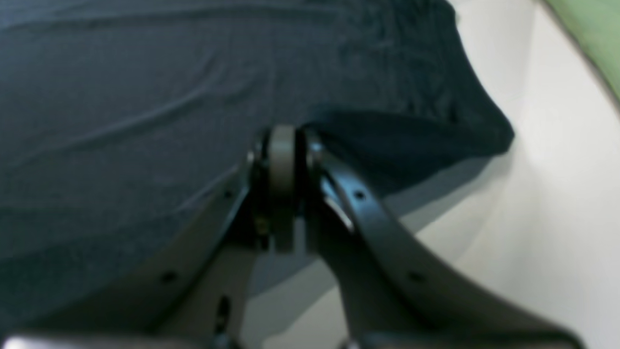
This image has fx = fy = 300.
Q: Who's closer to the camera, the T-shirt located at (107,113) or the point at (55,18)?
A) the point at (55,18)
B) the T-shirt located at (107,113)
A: B
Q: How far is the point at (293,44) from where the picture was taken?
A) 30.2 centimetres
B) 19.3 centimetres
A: A
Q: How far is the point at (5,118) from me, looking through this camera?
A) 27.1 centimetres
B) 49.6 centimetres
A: A
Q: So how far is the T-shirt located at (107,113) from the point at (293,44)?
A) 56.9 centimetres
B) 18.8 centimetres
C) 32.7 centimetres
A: B
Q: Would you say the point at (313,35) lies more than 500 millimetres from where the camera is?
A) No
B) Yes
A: A
